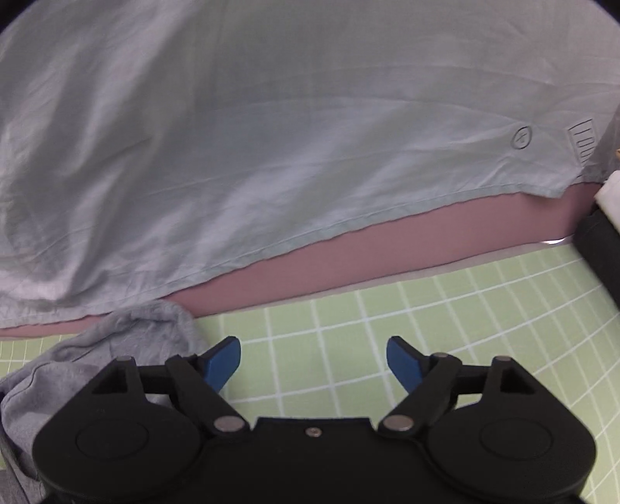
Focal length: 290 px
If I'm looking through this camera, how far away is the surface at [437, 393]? 7 cm
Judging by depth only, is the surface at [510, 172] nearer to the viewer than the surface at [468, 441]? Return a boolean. false
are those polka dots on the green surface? no, it has a white grid pattern
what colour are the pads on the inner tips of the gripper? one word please blue
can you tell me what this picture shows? a black two-fingered gripper is over a surface with a checked covering, with a crumpled grey cloth at the left and a large pale grey sheet of fabric hanging over something pinkish behind.
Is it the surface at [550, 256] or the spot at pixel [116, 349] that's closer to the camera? the spot at pixel [116, 349]
